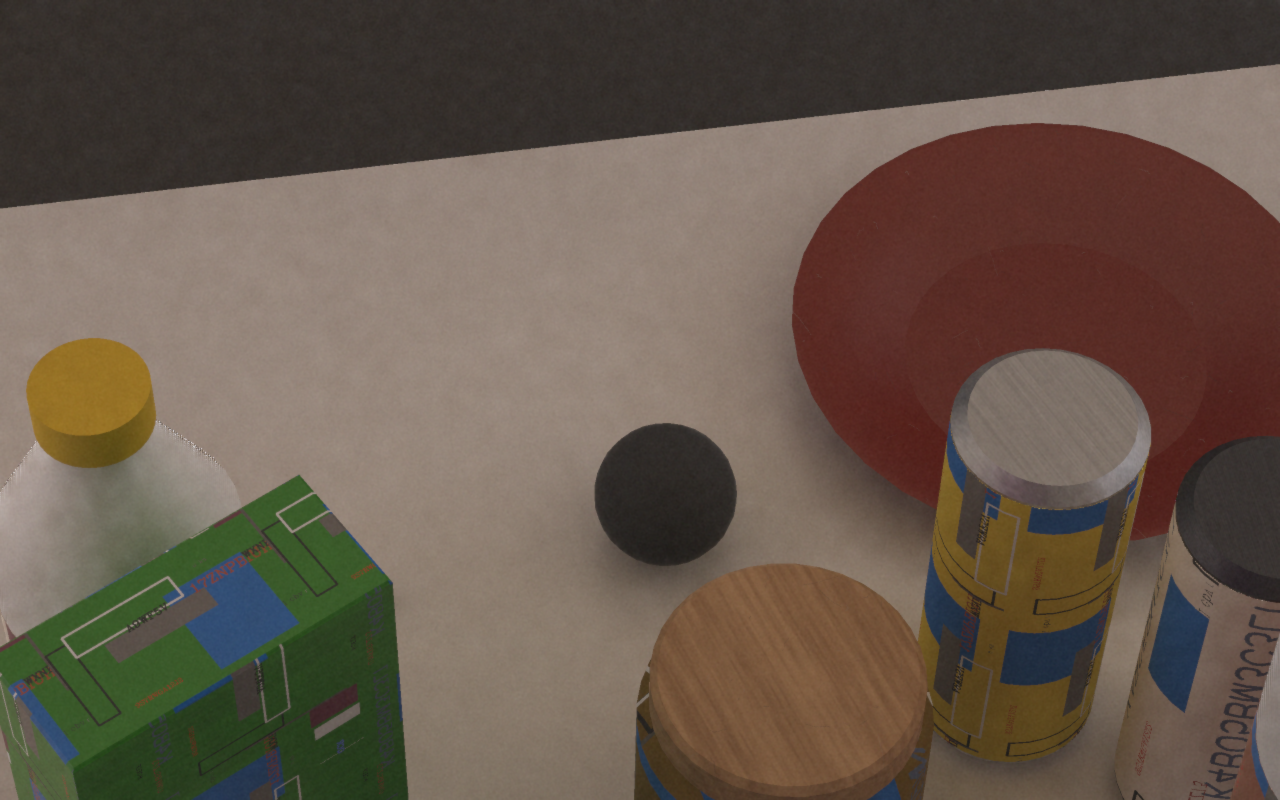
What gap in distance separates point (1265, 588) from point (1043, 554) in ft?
0.21

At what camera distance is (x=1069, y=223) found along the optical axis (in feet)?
3.61

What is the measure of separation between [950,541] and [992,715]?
6.8 cm

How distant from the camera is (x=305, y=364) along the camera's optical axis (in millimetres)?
1067

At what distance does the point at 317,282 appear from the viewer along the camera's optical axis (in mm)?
1088

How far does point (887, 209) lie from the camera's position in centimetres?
108.9

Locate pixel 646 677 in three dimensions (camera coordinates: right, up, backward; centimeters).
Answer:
(0.2, -7.5, -90.7)

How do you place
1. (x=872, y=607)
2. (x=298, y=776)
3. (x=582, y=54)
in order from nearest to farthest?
(x=298, y=776) < (x=872, y=607) < (x=582, y=54)

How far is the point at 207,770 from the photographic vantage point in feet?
2.63

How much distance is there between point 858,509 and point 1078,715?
10.5 centimetres

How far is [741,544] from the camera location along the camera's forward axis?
102.7cm

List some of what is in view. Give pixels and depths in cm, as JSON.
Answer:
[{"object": "ball", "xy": [665, 494], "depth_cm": 99.0}, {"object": "plate", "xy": [1037, 275], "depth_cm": 108.9}]

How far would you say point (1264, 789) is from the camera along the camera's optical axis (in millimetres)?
806

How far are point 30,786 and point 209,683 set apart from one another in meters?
0.07

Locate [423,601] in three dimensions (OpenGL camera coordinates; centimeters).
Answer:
(-6.5, -6.0, -101.2)

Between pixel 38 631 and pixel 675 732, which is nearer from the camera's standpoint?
pixel 38 631

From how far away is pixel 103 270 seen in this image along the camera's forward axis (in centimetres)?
109.0

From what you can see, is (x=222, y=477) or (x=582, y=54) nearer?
(x=222, y=477)
